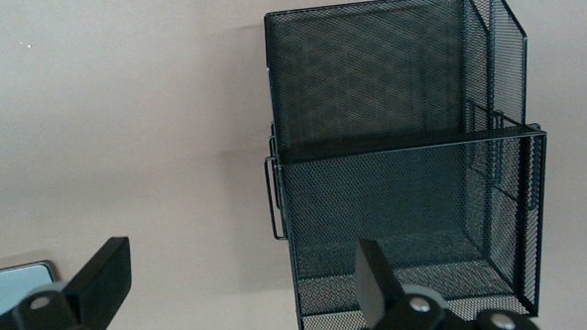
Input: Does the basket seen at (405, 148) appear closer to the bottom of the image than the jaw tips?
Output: No.
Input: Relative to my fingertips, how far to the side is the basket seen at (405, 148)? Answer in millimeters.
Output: Right 131 mm.
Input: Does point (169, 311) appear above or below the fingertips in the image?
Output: Below.
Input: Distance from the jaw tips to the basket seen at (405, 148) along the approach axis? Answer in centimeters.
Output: 17.9 cm.
